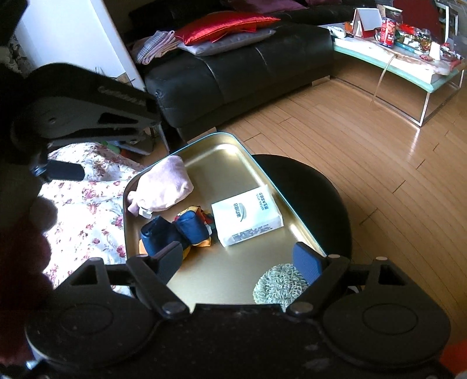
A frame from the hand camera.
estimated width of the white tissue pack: 7.0 cm
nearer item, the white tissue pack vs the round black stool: the white tissue pack
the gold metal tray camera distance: 33.5 cm
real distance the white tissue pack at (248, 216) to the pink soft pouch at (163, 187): 11.8 cm
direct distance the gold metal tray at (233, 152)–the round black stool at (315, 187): 15.0 cm
